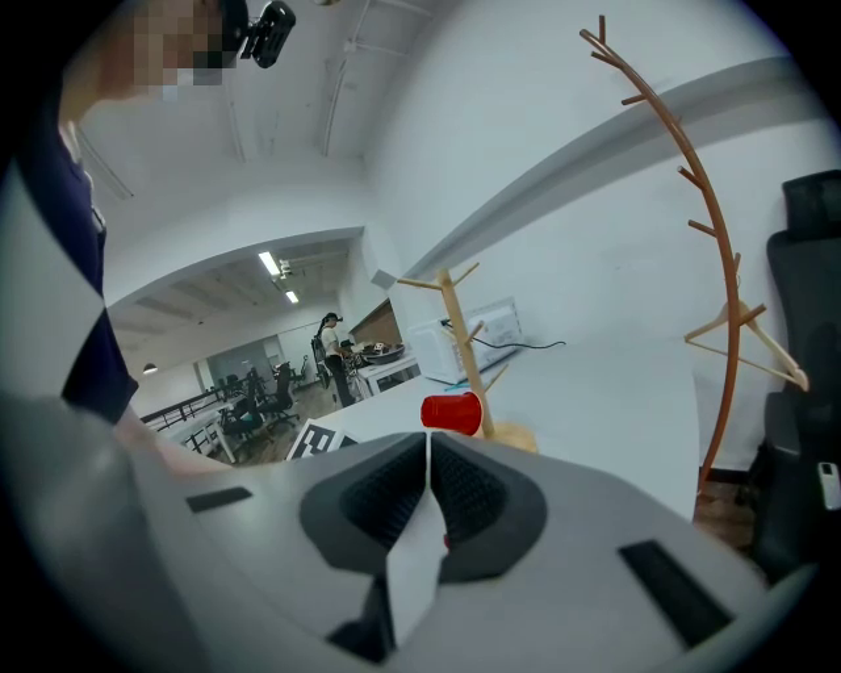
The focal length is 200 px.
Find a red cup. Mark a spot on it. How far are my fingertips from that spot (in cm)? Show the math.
Where the fingertips would meet: at (414, 423), depth ≈ 10.7 cm
Red cup: at (444, 412), depth ≈ 27.6 cm
Ahead = object depth − fingertip depth = 27.6 − 10.7 = 16.9 cm
Right of the fingertips ≈ 3.3 cm
Down from the fingertips ≈ 6.6 cm
Total distance = √(ahead² + right² + down²) = √(16.9² + 3.3² + 6.6²) = 18.4 cm
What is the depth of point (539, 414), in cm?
37.9
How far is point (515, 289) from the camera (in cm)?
101.8
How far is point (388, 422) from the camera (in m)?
0.578
